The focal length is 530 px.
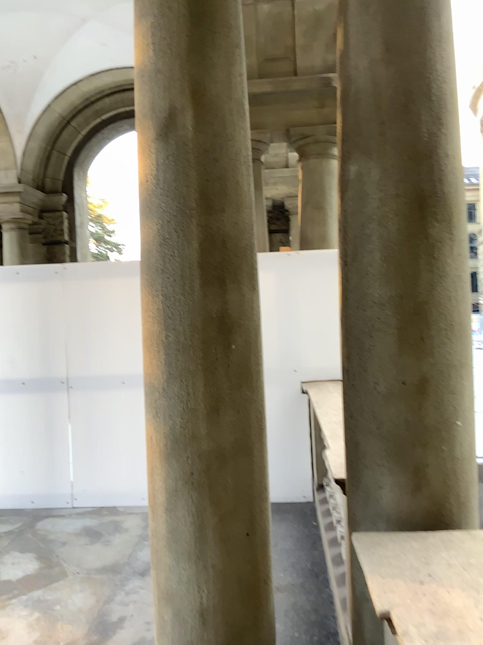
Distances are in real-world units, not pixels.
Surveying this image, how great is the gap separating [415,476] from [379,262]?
648 millimetres

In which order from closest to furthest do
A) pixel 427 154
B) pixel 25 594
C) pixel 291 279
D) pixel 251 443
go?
pixel 427 154 → pixel 251 443 → pixel 25 594 → pixel 291 279

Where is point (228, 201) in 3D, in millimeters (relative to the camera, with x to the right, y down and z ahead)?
(-36, -356, 1669)

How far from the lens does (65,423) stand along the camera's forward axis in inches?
182

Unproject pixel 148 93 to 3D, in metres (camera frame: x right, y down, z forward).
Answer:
(-0.29, -0.70, 1.68)

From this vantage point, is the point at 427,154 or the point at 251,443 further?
the point at 251,443

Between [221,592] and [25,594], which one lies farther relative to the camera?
[25,594]

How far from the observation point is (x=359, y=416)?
5.54ft

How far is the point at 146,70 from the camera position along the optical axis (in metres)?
1.68

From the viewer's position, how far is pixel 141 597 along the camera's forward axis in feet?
10.2

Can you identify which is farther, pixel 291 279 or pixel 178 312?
pixel 291 279

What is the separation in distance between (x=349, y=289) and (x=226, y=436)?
594mm

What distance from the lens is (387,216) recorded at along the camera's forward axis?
1595 mm

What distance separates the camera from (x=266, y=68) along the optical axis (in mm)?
4570

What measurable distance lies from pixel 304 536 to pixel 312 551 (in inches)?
9.6

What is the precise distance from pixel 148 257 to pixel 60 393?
10.8ft

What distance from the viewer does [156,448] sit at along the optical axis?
1659 mm

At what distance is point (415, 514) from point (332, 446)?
1377mm

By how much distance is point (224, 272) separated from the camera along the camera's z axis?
165 cm

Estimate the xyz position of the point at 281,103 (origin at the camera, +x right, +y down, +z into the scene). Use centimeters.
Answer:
(35, -181, 456)

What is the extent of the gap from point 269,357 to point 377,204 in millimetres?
2963

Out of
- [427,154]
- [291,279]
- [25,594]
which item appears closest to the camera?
[427,154]

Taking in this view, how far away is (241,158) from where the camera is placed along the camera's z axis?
5.63 feet
